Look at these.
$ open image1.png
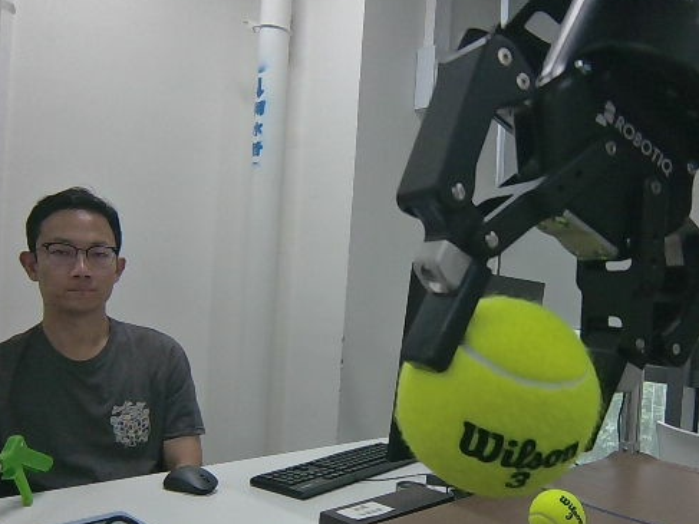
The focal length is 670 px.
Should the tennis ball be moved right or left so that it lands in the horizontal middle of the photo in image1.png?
left
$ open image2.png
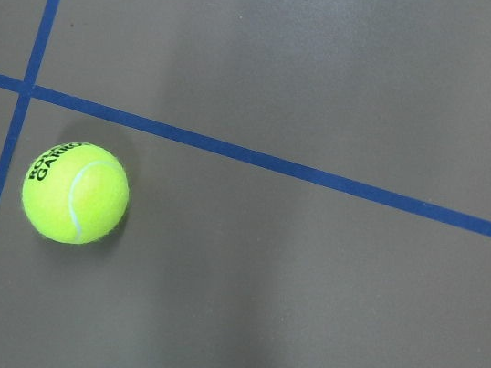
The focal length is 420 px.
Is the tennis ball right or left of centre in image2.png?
left
